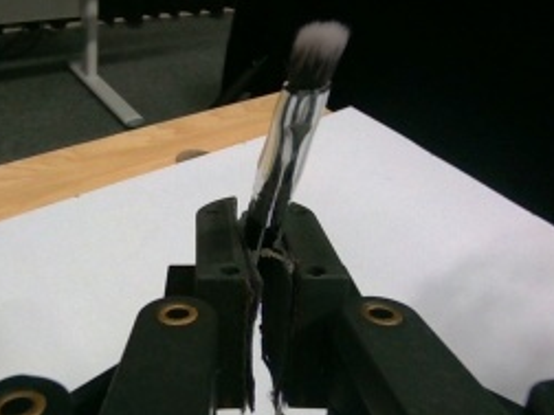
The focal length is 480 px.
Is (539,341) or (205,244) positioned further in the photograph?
(539,341)

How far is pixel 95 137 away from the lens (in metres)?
1.523

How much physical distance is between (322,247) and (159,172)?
38.2cm

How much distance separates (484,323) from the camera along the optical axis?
0.404 m

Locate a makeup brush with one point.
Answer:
(297,115)

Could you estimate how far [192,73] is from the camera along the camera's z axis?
204.3 centimetres

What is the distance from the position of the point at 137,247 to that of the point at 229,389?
304mm

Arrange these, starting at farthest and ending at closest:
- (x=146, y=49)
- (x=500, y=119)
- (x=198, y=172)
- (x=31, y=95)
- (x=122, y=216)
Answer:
(x=146, y=49) > (x=31, y=95) > (x=500, y=119) > (x=198, y=172) > (x=122, y=216)

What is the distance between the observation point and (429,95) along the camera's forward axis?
122.8 cm

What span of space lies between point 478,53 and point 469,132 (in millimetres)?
171

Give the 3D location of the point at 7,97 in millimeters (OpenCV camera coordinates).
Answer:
(-948, -391, 1575)

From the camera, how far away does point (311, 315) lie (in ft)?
0.260

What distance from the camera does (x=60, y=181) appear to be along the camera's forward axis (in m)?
0.433

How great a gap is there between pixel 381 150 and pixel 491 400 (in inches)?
21.32

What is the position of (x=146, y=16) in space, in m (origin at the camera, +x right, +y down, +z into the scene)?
(-0.648, -0.943, 2.312)

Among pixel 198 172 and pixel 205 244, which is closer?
pixel 205 244

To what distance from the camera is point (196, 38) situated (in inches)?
92.47

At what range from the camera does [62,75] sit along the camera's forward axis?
5.825 feet
